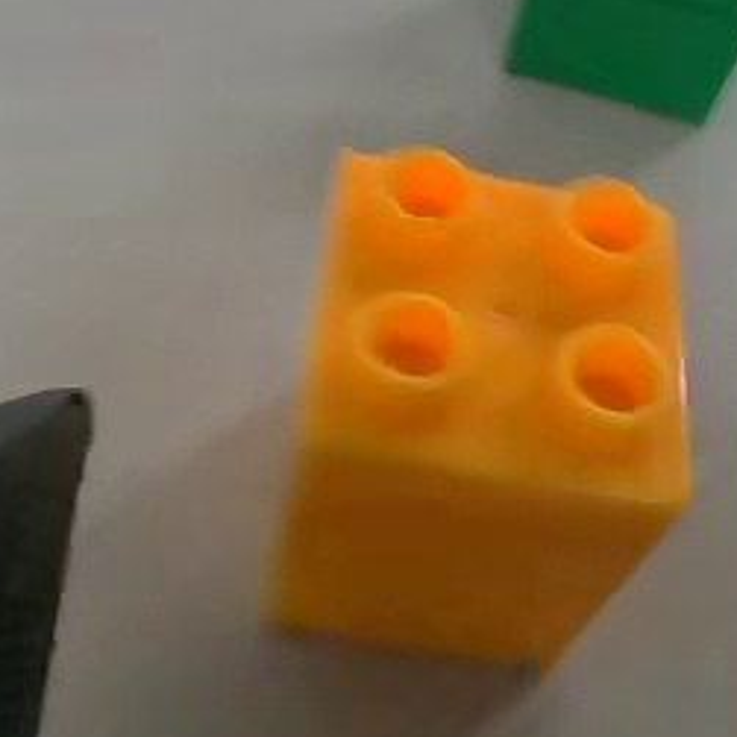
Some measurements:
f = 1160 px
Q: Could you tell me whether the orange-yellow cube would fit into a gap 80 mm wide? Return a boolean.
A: true
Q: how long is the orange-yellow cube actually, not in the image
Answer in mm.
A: about 48 mm
